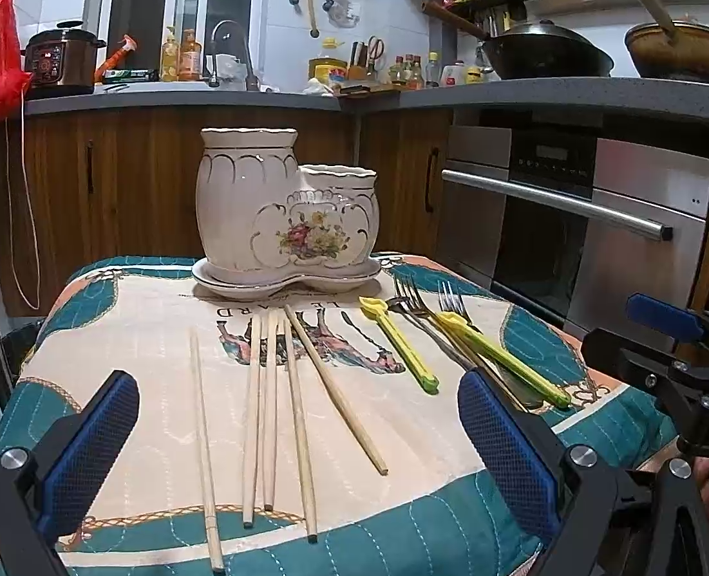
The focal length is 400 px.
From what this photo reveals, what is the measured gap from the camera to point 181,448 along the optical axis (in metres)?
0.167

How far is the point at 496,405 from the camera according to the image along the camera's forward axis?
98mm

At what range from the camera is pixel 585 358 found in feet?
0.511

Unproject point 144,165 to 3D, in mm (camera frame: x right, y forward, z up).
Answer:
(-602, 997, 358)

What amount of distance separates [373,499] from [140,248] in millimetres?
1151

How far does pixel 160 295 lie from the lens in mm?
329

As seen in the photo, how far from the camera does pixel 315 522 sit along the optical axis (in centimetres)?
13.8

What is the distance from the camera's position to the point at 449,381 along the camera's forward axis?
0.256m

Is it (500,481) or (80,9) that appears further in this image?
(80,9)

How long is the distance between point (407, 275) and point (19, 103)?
3.464 ft

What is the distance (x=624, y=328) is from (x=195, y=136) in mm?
1138

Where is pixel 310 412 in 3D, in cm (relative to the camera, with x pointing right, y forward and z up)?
(-2.3, 21.1, -6.9)

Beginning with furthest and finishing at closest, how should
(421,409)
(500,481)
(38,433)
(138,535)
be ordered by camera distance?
(421,409), (38,433), (138,535), (500,481)

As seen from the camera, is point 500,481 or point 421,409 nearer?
point 500,481

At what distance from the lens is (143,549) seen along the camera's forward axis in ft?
0.363

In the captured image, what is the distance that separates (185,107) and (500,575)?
1.202m

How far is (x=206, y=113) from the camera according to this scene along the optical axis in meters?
1.018

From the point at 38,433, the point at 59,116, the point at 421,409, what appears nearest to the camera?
the point at 38,433

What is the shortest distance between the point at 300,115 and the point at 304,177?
0.910m

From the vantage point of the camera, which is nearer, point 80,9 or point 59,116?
point 59,116

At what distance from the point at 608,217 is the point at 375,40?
55.55 inches

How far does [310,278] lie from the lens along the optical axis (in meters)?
0.365

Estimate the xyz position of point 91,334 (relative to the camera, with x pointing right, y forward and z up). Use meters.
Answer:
(-0.191, 0.244, -0.038)
